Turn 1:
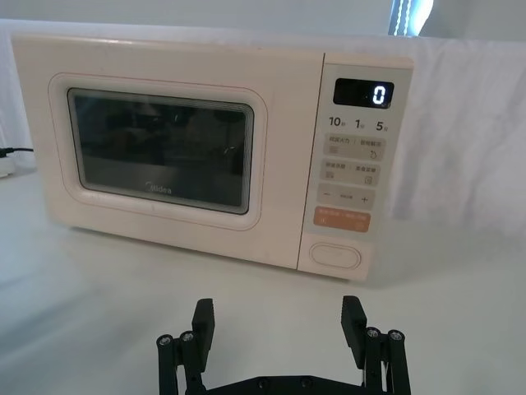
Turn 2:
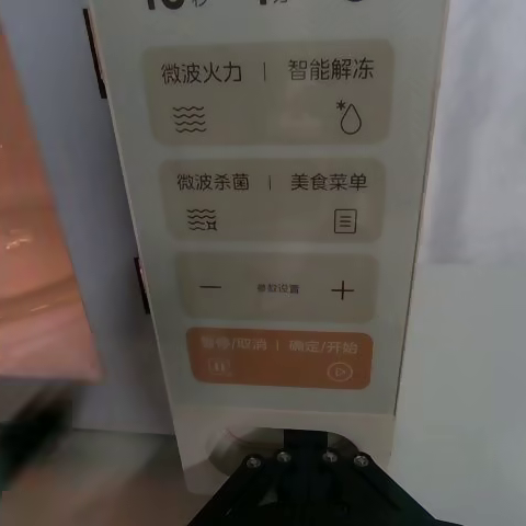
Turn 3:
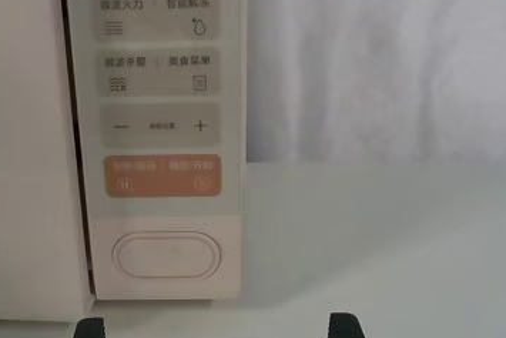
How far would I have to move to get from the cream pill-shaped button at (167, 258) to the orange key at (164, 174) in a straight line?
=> 4.9 centimetres
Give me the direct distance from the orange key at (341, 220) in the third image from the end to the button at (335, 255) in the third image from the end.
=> 4.5 centimetres
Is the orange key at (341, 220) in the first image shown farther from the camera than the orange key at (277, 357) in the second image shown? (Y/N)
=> Y
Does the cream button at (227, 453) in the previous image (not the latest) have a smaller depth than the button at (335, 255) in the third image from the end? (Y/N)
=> Y
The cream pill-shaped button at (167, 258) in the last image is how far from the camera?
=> 29.7 centimetres
